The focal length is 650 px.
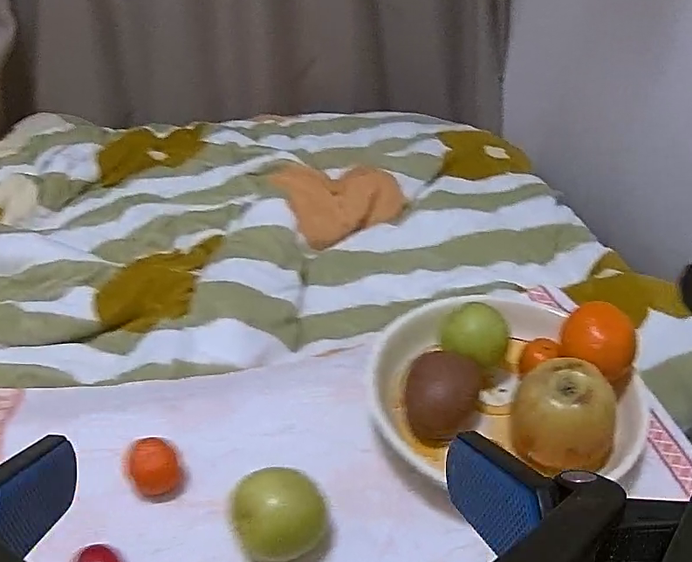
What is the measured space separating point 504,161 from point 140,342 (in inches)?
31.30

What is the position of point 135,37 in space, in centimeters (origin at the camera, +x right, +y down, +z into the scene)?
(-46.5, -55.8, 135.8)

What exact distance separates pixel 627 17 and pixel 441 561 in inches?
40.25

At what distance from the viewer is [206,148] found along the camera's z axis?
4.029 ft

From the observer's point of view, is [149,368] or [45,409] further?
[149,368]

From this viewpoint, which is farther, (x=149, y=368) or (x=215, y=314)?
(x=215, y=314)

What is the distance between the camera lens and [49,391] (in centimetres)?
48.6

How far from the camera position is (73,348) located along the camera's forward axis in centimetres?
77.6

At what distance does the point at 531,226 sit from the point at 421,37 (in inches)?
29.05

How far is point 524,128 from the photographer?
144.6 cm

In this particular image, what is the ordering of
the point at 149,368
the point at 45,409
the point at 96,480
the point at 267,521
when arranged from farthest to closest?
the point at 149,368 → the point at 45,409 → the point at 96,480 → the point at 267,521

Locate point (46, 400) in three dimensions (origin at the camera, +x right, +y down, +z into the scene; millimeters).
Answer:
(-233, 94, 468)

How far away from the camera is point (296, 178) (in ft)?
3.484

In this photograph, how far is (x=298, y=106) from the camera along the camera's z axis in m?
1.553

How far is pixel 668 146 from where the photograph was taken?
1005 millimetres

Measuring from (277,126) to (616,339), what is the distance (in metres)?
1.060

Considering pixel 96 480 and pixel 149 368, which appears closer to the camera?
pixel 96 480

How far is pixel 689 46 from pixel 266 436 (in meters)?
0.909

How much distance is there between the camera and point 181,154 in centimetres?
123.0

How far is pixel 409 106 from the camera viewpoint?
1.651 metres

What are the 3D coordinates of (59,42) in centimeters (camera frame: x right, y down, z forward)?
(-61.7, -53.4, 127.3)

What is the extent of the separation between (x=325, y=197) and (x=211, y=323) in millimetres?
360

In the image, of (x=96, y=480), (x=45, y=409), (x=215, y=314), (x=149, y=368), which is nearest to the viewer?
(x=96, y=480)
